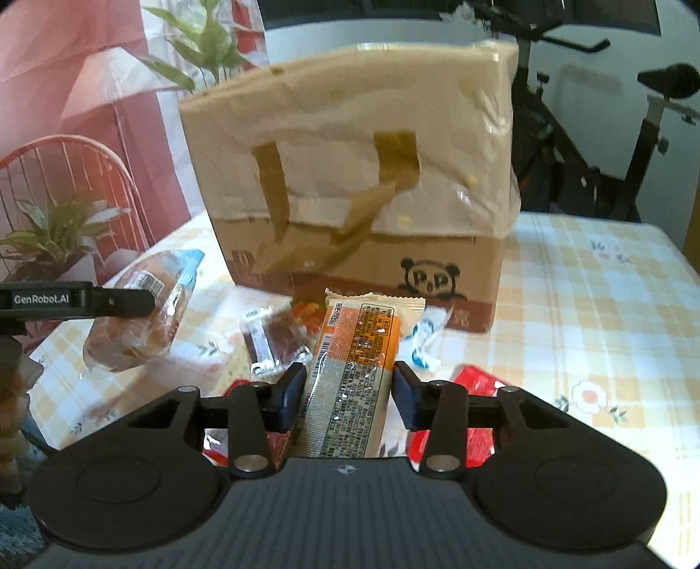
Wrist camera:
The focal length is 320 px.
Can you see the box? Yes.
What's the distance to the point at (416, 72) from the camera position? 15.7 centimetres.
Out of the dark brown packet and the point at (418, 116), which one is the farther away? The dark brown packet.
